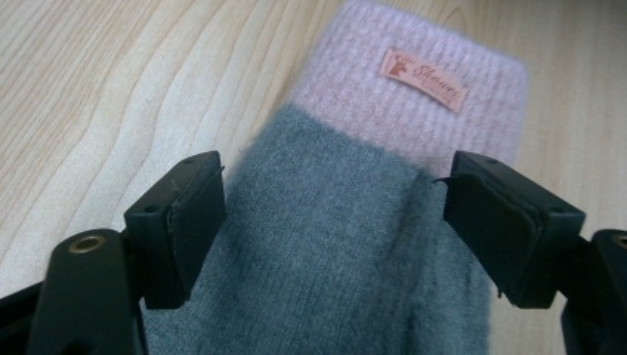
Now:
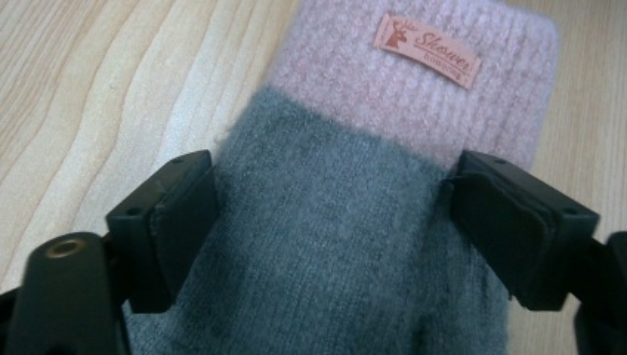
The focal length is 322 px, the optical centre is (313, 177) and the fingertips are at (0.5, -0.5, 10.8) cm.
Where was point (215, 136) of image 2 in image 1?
[238, 147]
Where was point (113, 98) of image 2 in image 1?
[148, 111]
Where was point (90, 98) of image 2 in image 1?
[128, 110]
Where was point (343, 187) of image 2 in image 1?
[350, 192]
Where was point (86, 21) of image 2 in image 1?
[125, 43]
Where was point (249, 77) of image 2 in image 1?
[267, 98]
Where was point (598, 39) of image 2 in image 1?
[562, 78]
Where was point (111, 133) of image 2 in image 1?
[146, 141]
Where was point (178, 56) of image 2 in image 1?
[206, 77]
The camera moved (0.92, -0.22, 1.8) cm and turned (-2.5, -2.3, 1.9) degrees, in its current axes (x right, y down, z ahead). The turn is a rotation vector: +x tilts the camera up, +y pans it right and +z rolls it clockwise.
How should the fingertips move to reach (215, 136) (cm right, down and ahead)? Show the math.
Same point in image 1: (238, 147)
Lens distortion: small
Corrected for the turn = (238, 147) rotated by (2.5, 2.3, -1.9) degrees = (250, 135)
Disparity in x = 250 - 215 = 35 px
Pixels from centre = 250 - 313 = -63 px
Depth = (focal length × move right - pixels from centre × move ahead) / disparity = (322 × 0.92 - (-63) × 1.8) / 35 = (296.24 - (-113.4)) / 35 = 409.64 / 35 = 11.7 cm
Right of the camera = (x - centre x) × depth / focal length = (215 - 313) × 11.7 / 322 = -3.6 cm
Down from the camera = (y - centre y) × depth / focal length = (136 - 177) × 11.7 / 322 = -1.5 cm
From the fingertips = (right, down, depth) - fingertips = (-3.6, -1.5, 11.7) - (0.5, -0.5, 10.8) = (-4.1, -1.0, 0.9) cm
Between the fingers? maybe
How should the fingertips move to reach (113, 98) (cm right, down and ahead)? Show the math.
Same point in image 1: (148, 111)
Lens distortion: small
Corrected for the turn = (148, 111) rotated by (2.5, 2.3, -1.9) degrees = (160, 103)
Disparity in x = 160 - 113 = 47 px
Pixels from centre = 160 - 313 = -153 px
Depth = (focal length × move right - pixels from centre × move ahead) / disparity = (322 × 0.92 - (-153) × 1.8) / 47 = (296.24 - (-275.4)) / 47 = 571.64 / 47 = 12.2 cm
Right of the camera = (x - centre x) × depth / focal length = (113 - 313) × 12.2 / 322 = -7.6 cm
Down from the camera = (y - centre y) × depth / focal length = (98 - 177) × 12.2 / 322 = -3.0 cm
From the fingertips = (right, down, depth) - fingertips = (-7.6, -3.0, 12.2) - (0.5, -0.5, 10.8) = (-8.1, -2.5, 1.4) cm
Between the fingers? no
